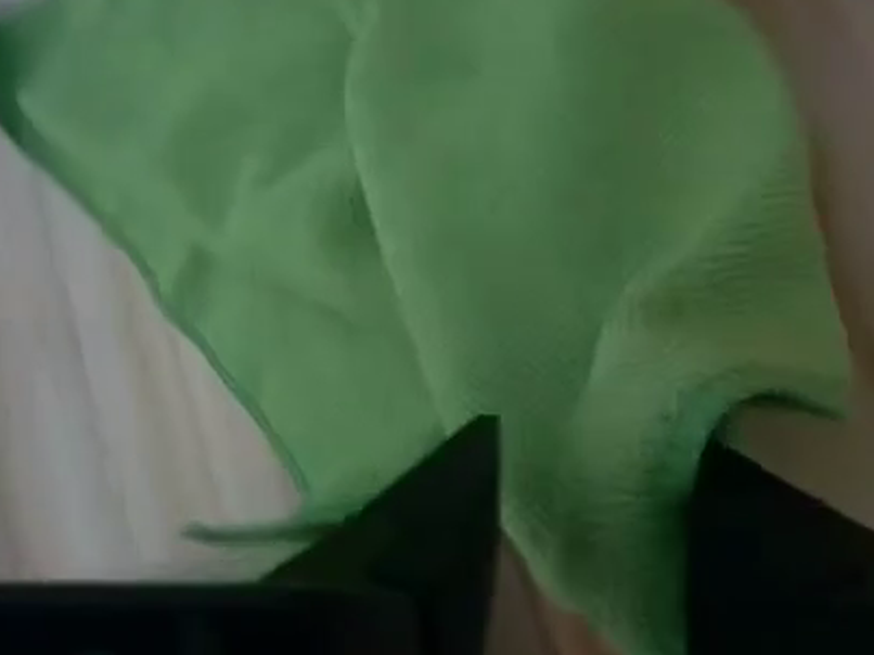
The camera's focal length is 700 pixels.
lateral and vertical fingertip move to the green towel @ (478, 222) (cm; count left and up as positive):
[1.9, 2.9]
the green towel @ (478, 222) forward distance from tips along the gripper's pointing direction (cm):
3.8
